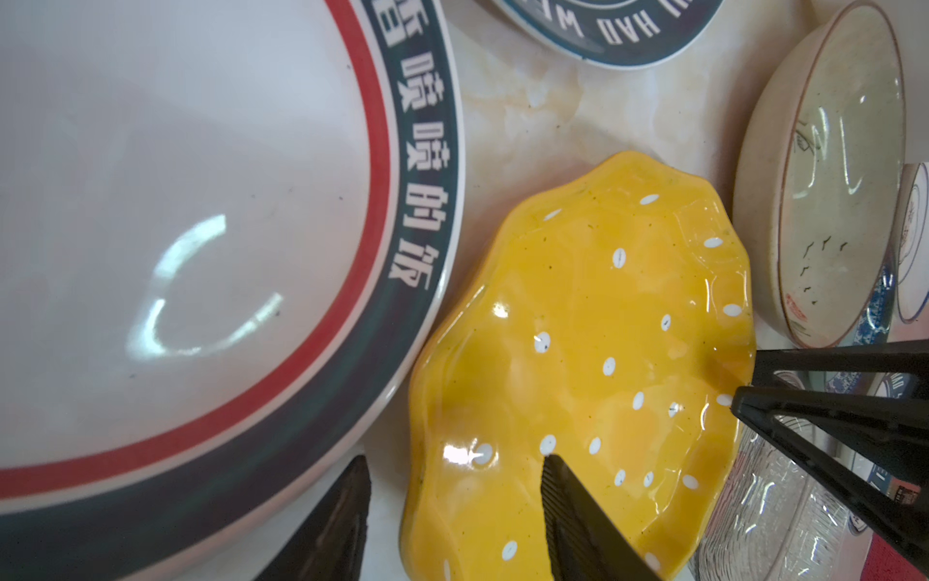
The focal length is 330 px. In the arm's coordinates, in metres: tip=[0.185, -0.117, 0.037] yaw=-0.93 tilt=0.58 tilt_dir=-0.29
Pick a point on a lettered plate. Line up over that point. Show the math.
Lettered plate: pixel (233, 148)
Going straight down, the gripper lands at: (438, 442)
Error right in the picture ≈ -0.051 m
Error up in the picture ≈ 0.084 m
Picture right, in the arm's axes = (cos(yaw), sin(yaw)) = (cos(-0.93), sin(-0.93)) = (0.598, -0.802)
Picture up, in the arm's axes = (-sin(yaw), cos(yaw)) = (0.802, 0.598)
Move = error right · picture right + error up · picture up = -0.051 · (0.598, -0.802) + 0.084 · (0.802, 0.598) = (0.037, 0.091) m
New position = tip + move = (0.185, -0.117) + (0.037, 0.091) = (0.222, -0.026) m
Length of the move = √(0.037² + 0.091²) = 0.098 m
Lined up before moving (within 0.02 m)? 0.098 ≥ 0.02, so no
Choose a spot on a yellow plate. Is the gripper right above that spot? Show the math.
Yellow plate: pixel (588, 358)
Going straight down, the gripper lands at: (438, 442)
Error right in the picture ≈ 0.070 m
Error up in the picture ≈ 0.015 m
Picture right, in the arm's axes = (cos(yaw), sin(yaw)) = (cos(-0.93), sin(-0.93)) = (0.598, -0.802)
Picture up, in the arm's axes = (-sin(yaw), cos(yaw)) = (0.802, 0.598)
Move = error right · picture right + error up · picture up = 0.070 · (0.598, -0.802) + 0.015 · (0.802, 0.598) = (0.054, -0.047) m
New position = tip + move = (0.185, -0.117) + (0.054, -0.047) = (0.239, -0.164) m
Length of the move = √(0.054² + (-0.047)²) = 0.072 m
Lined up (within 0.02 m)? 0.072 ≥ 0.02, so no
